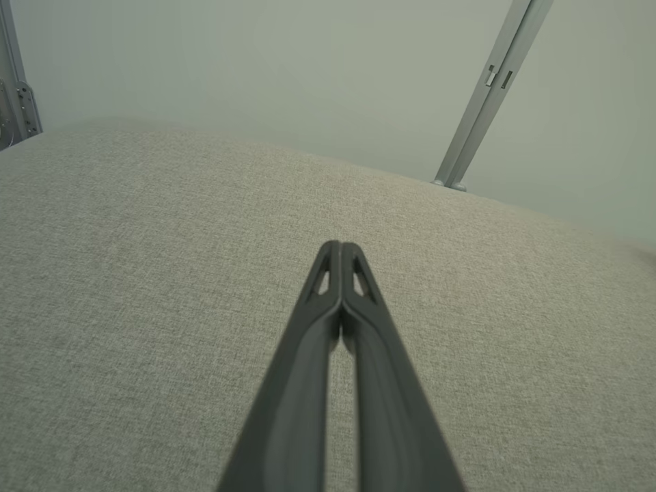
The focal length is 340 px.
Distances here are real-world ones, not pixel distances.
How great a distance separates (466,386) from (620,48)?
29.97 inches

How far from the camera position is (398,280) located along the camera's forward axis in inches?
10.37

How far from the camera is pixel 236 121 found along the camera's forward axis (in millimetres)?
715

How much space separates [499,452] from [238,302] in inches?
6.88

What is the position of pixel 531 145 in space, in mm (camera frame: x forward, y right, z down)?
(712, 449, -221)

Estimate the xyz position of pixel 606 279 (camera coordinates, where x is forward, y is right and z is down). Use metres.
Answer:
(0.334, 0.287, 0.035)

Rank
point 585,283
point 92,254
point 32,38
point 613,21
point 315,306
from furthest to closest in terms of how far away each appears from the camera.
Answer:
1. point 32,38
2. point 613,21
3. point 585,283
4. point 92,254
5. point 315,306

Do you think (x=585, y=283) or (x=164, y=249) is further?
(x=585, y=283)

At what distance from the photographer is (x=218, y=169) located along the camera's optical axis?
1.122ft

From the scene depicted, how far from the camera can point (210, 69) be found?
0.65 meters

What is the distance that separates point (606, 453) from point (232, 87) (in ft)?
2.46

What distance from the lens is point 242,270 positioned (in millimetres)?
239

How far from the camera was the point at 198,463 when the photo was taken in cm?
15.4

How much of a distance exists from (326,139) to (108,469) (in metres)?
0.68

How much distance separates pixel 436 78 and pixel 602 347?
0.56 m

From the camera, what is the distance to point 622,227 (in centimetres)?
81.1

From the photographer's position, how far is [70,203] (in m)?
0.26

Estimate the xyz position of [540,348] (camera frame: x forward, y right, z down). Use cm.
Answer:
(24.1, 15.5, 7.5)

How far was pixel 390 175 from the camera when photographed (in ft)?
1.46

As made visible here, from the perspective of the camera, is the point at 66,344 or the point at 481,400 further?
the point at 481,400

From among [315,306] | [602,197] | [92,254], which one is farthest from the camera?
[602,197]

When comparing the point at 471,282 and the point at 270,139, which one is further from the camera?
the point at 270,139

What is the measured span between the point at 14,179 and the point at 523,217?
1.775 feet
